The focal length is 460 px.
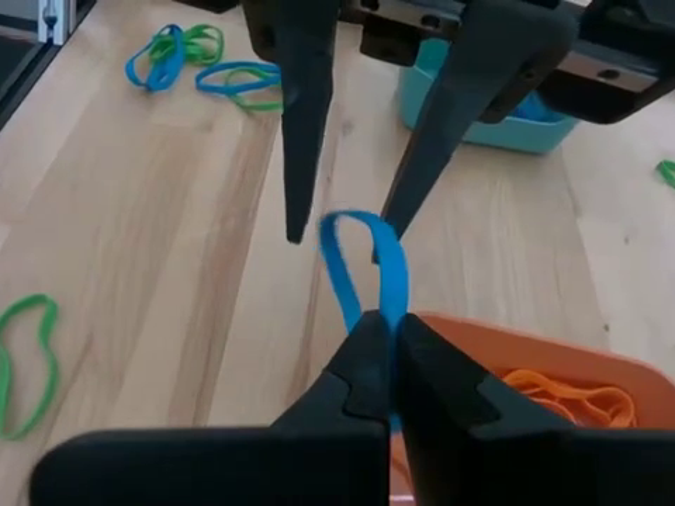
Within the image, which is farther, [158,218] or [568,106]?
[158,218]

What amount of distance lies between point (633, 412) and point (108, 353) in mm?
268

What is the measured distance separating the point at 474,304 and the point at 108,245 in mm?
227

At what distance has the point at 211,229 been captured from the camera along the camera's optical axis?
293mm

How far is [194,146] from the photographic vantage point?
0.33 meters

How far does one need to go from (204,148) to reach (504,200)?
0.22 meters

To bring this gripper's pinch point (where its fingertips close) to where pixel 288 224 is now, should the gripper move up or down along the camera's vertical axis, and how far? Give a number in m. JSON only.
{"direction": "up", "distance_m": 0.027}

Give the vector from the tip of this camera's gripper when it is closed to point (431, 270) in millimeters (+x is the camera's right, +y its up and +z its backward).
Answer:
(47, 8, -188)

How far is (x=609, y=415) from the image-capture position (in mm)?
218

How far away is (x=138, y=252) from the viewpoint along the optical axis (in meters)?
0.28

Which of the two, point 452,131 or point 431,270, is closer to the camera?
point 452,131

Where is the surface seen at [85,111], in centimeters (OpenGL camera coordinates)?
(-18.3, 10.3, -33.5)

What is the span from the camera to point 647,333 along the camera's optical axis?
0.29 m

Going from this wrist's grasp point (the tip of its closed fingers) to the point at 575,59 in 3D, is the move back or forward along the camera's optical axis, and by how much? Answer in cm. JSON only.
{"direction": "forward", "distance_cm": 3.4}

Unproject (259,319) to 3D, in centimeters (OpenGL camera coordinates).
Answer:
(-4.4, -3.8, -26.2)

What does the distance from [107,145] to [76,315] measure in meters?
0.13

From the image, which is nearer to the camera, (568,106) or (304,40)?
(304,40)

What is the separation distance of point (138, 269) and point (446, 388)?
24.2 cm

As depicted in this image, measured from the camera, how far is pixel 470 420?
60 millimetres

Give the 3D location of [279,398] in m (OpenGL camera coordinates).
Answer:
(-0.030, -0.076, -0.239)

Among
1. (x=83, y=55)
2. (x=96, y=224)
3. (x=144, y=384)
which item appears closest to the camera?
(x=144, y=384)

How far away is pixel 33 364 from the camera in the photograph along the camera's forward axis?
0.23 m

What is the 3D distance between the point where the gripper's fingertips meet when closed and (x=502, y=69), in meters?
0.08

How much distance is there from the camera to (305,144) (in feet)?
0.42

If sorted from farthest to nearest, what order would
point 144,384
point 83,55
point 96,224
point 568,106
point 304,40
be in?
1. point 83,55
2. point 96,224
3. point 144,384
4. point 568,106
5. point 304,40

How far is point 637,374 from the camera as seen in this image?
0.21m

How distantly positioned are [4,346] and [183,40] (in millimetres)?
269
